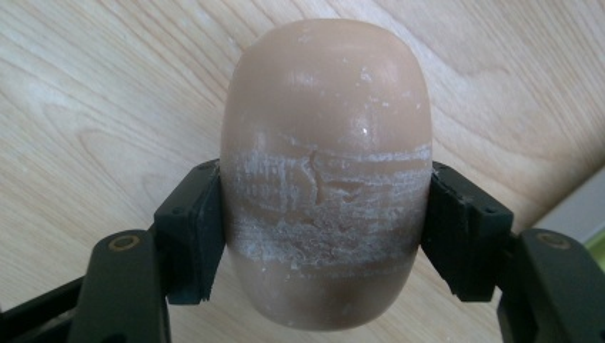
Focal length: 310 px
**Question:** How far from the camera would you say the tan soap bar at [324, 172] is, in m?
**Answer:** Approximately 0.072 m

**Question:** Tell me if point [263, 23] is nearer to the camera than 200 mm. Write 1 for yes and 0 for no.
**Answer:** 1

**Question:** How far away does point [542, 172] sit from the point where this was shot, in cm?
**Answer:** Approximately 13.3 cm

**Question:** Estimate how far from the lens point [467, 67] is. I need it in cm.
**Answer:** Approximately 11.9 cm

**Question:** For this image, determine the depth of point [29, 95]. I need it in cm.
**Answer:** Approximately 12.1 cm

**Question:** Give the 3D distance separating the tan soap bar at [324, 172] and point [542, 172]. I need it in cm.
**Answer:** Approximately 11.6 cm

